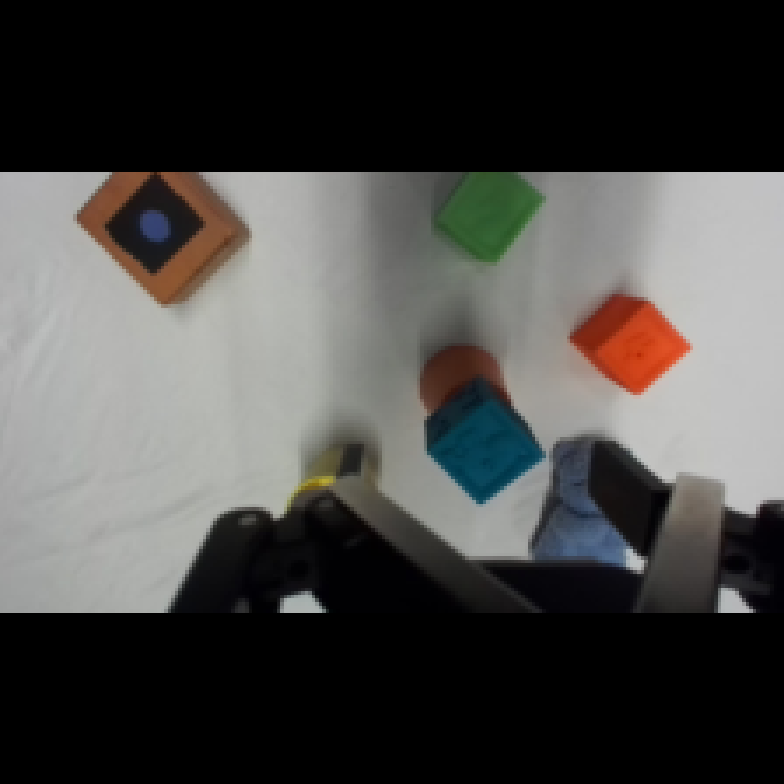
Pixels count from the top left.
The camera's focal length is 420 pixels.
Operator: Could a parallel gripper set to 0.04 m close around the orange cube at column 628, row 344?
Robot: No
Operator: Which has the larger distance to the camera, the wooden block or the blue cube at column 484, row 442?
Robot: The wooden block is further away.
Operator: Judging from the image, how far is the green cube at column 488, row 215 from the blue cube at column 484, row 442 (meters)?
Robot: Roughly 0.161 m.
Operator: Calculate the distance from the orange cube at column 628, row 344 to the wooden block at column 162, row 232. Answer in meters.
Robot: Approximately 0.360 m.
